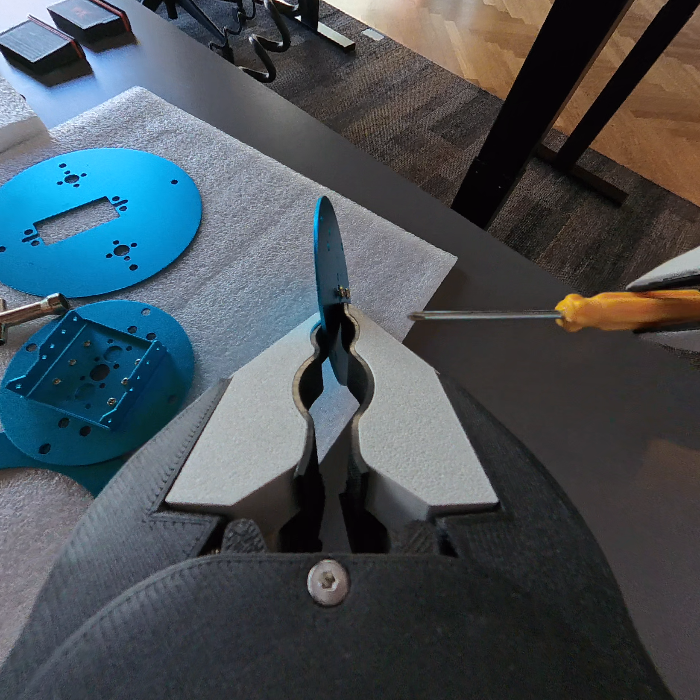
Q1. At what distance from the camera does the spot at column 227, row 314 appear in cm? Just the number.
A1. 18.2

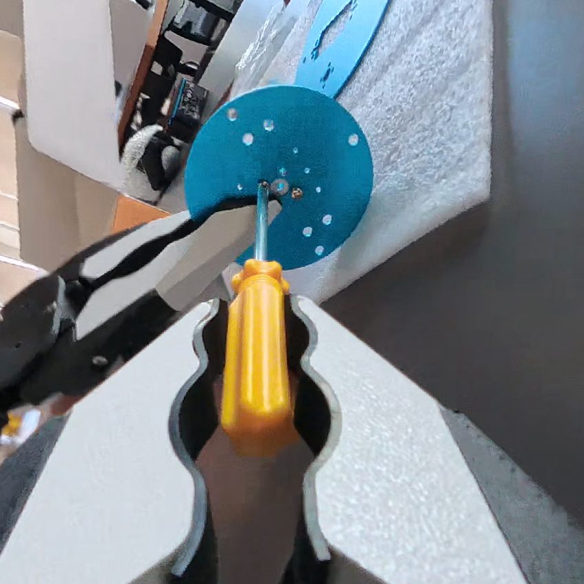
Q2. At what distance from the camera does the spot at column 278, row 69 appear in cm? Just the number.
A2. 46.3

